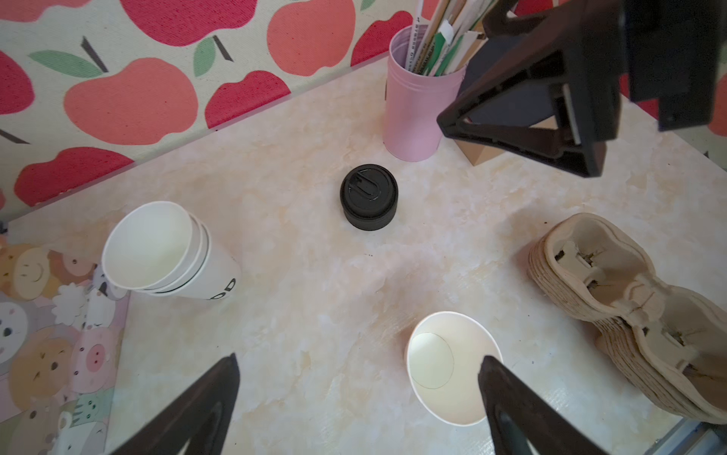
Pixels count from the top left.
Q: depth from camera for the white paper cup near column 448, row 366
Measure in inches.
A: 12.9 inches
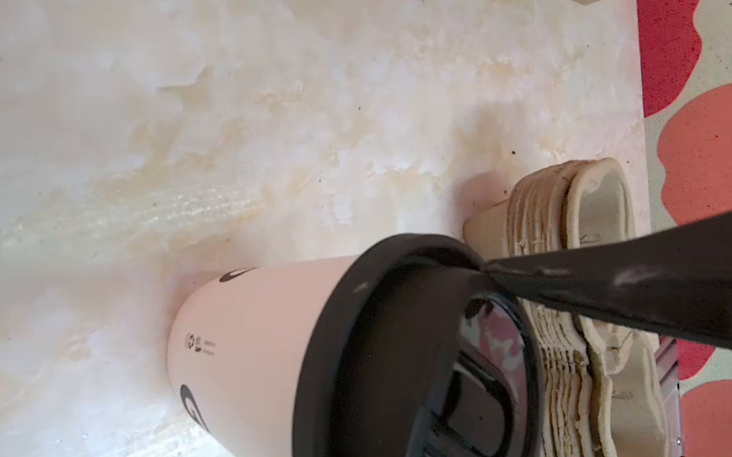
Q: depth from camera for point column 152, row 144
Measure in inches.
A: 7.4 inches
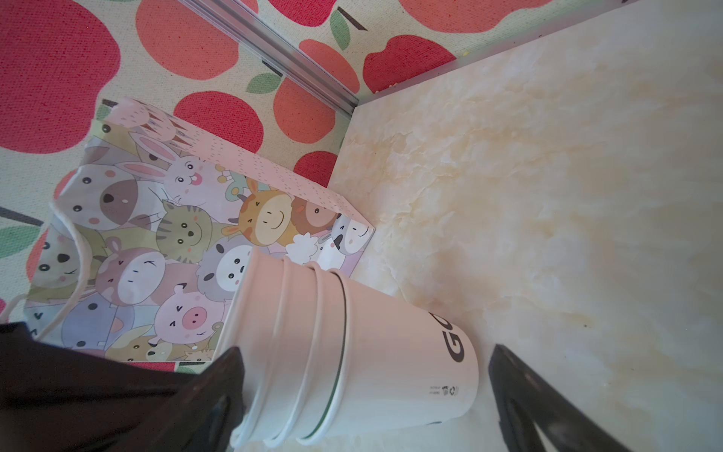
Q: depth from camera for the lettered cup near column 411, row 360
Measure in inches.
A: 5.6 inches
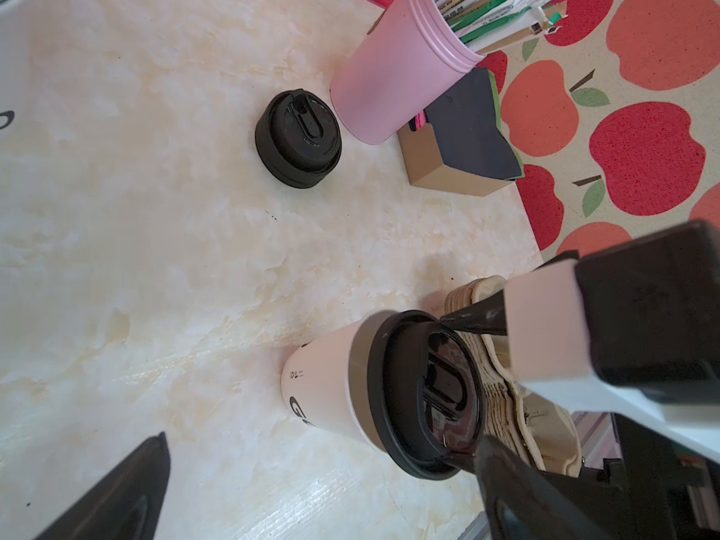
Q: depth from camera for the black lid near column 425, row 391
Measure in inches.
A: 7.3 inches
